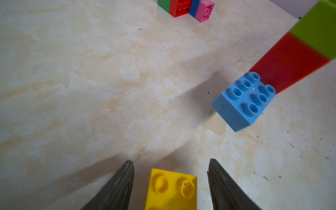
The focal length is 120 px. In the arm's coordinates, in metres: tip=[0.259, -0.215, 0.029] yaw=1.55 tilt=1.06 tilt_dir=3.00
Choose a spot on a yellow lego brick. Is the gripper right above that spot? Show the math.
Yellow lego brick: at (171, 189)
Spot straight below the gripper: (165, 169)
Gap right in the image ≈ -0.003 m
Gap up in the image ≈ -0.013 m
Image right, in the arm's axes = (cos(yaw), sin(yaw)) = (cos(1.55), sin(1.55)) = (0.021, 1.000)
Image up, in the arm's axes = (-sin(yaw), cos(yaw)) = (-1.000, 0.021)
Move = gap right * image right + gap up * image up = -0.003 * (0.021, 1.000) + (-0.013) * (-1.000, 0.021) = (0.013, -0.003) m
New position = tip + move = (0.259, -0.215) + (0.013, -0.003) = (0.272, -0.218) m
Distance to move = sqrt(0.013^2 + (-0.003)^2) = 0.013 m
Lined up (within 0.02 m)? 0.013 < 0.02, so yes
